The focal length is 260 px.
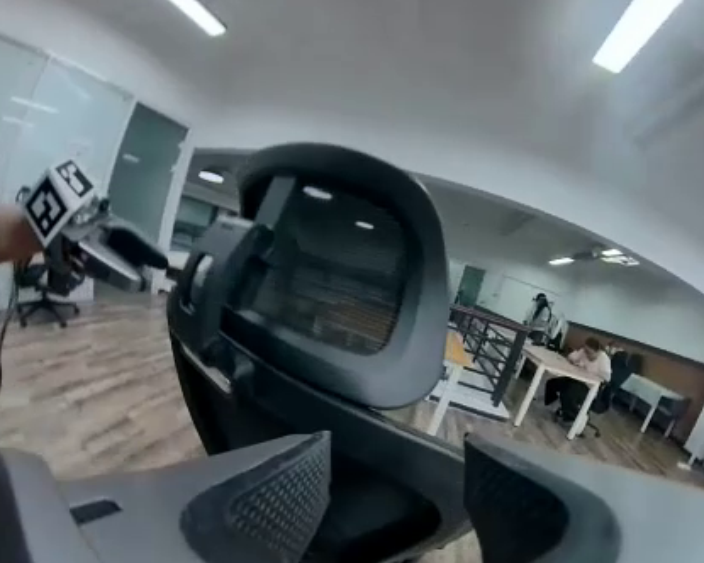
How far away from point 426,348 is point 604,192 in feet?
11.189

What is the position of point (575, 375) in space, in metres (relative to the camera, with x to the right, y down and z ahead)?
(2.322, 0.956, 1.949)

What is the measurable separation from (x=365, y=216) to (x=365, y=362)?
12.1cm

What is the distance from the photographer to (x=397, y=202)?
20.1 cm

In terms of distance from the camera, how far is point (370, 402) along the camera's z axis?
181 mm

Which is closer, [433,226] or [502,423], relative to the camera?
[433,226]

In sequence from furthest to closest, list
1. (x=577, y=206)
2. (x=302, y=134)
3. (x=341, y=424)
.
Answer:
(x=302, y=134)
(x=577, y=206)
(x=341, y=424)

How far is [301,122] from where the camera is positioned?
302.3 centimetres

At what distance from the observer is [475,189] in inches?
95.05

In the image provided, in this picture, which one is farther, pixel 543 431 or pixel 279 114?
pixel 279 114

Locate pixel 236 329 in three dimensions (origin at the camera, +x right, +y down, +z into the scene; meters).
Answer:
(-0.100, 0.040, 0.214)

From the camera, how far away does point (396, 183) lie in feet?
0.654

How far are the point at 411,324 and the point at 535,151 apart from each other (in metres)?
3.155

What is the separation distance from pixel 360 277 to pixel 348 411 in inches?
4.29

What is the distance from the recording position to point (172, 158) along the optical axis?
3.182 metres

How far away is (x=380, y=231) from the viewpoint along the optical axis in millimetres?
214

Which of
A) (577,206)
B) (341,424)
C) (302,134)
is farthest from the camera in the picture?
(302,134)

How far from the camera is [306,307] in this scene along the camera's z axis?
8.90 inches

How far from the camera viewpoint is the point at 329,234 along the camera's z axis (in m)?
0.229

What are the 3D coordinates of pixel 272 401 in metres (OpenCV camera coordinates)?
(-0.067, 0.095, 0.195)

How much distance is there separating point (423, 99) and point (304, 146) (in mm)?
3192

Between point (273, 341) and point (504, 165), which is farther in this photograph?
point (504, 165)

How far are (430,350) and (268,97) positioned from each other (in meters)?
4.180
